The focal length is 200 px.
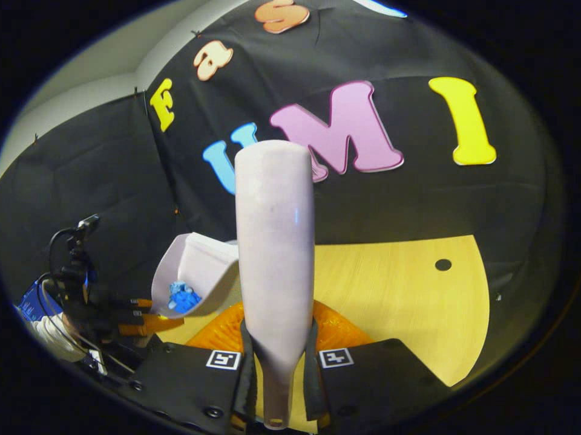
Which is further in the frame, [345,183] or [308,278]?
[345,183]

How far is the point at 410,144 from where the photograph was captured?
420mm

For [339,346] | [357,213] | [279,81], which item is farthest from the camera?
[357,213]

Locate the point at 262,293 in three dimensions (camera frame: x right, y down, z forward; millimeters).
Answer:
(-13, 42, 87)

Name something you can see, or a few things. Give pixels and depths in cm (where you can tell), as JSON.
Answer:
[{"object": "table", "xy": [400, 290]}, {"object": "dustpan", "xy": [200, 266]}, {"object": "broom", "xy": [274, 241], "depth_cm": 8.5}]

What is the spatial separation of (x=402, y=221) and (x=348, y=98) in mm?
452

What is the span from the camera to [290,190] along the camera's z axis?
0.086 m

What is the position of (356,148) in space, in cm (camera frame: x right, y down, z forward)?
(19.1, -22.0, 49.8)

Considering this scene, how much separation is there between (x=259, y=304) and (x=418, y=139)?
558 millimetres

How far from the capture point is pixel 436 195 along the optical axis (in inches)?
18.26

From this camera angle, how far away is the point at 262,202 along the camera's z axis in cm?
8.5

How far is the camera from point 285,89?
1.502 ft

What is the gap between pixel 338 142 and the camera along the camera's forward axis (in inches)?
20.03

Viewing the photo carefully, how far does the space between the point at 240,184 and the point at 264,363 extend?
0.125 m

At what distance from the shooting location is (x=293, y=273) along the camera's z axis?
0.286ft

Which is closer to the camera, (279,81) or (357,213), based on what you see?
(279,81)

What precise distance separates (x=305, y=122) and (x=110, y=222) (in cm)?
103.3

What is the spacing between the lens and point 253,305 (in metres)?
0.089
